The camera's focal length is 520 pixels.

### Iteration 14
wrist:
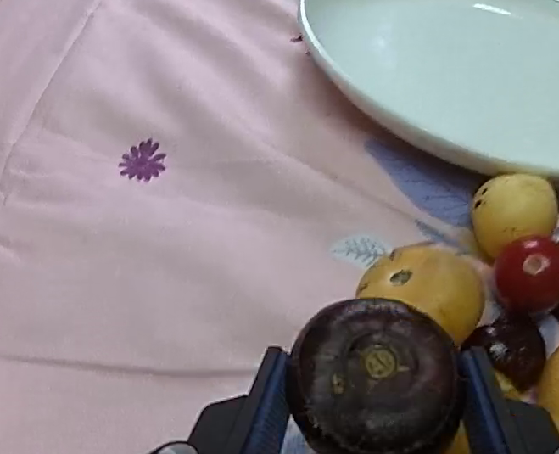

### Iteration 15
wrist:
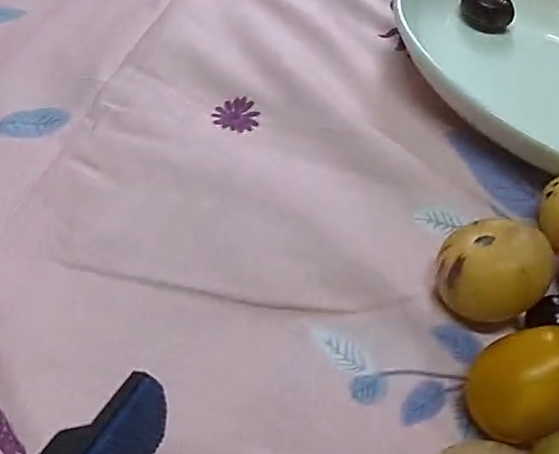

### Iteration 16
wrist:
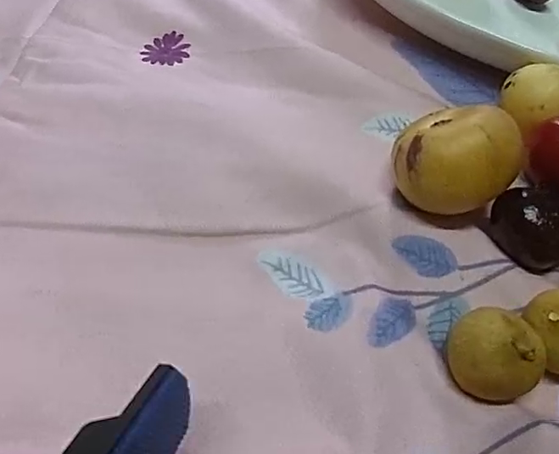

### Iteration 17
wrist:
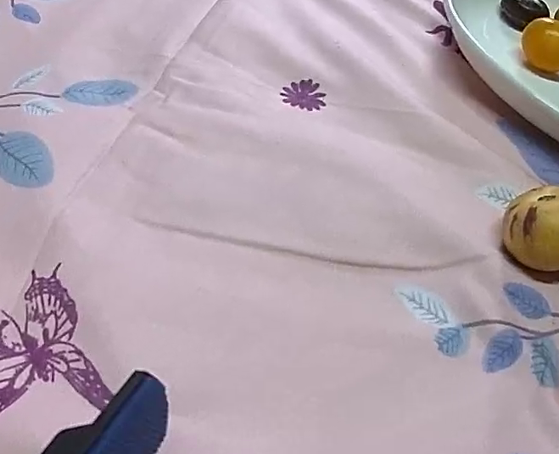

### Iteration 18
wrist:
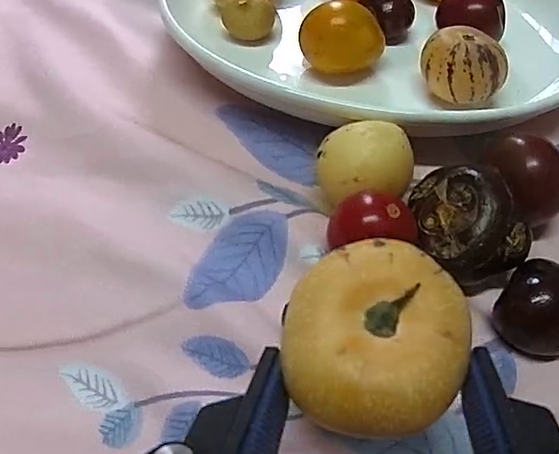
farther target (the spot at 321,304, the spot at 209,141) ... spot at 209,141
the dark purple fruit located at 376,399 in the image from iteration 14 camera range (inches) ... 4
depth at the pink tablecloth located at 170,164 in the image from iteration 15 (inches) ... 9
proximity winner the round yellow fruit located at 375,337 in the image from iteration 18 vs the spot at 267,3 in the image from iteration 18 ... round yellow fruit located at 375,337 in the image from iteration 18
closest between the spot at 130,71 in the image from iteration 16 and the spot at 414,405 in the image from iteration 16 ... spot at 414,405 in the image from iteration 16
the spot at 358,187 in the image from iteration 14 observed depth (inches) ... 9
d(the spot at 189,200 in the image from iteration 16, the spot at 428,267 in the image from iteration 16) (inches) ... 3
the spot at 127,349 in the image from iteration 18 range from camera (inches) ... 7
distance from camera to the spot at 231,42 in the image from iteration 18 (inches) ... 11
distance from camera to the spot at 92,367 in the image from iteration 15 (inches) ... 7
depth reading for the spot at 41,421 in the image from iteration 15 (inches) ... 6
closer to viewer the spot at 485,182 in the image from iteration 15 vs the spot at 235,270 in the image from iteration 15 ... spot at 235,270 in the image from iteration 15
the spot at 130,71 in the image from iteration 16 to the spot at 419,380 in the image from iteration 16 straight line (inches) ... 7
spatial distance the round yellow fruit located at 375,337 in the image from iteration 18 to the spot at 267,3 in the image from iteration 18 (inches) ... 8
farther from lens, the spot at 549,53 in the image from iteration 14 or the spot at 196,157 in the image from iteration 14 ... spot at 549,53 in the image from iteration 14
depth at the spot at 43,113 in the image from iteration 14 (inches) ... 11
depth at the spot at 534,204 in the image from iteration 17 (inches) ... 8
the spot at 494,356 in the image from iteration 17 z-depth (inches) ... 7
